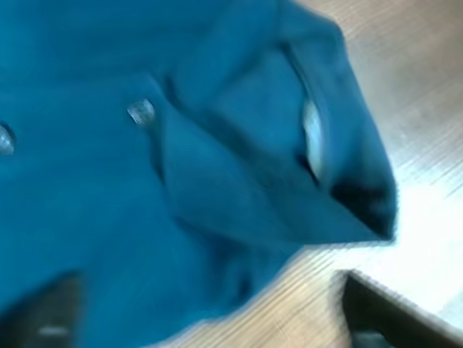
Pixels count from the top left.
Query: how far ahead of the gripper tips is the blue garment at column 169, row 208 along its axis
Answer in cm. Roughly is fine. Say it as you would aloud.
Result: thirteen centimetres
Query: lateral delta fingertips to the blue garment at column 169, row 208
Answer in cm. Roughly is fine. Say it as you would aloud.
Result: three centimetres to the left
